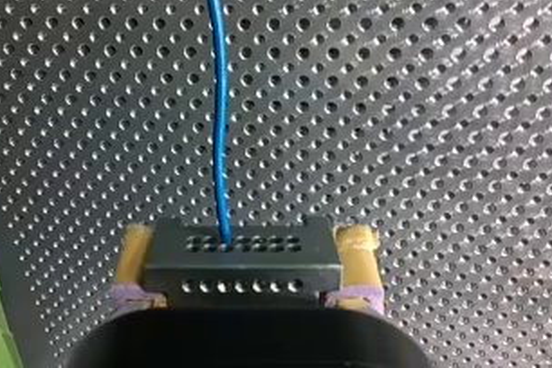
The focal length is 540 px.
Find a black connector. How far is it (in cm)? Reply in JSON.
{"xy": [246, 275], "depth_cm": 11.1}
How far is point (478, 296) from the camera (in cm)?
46.0
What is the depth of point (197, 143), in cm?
42.5
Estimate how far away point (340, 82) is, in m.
0.379
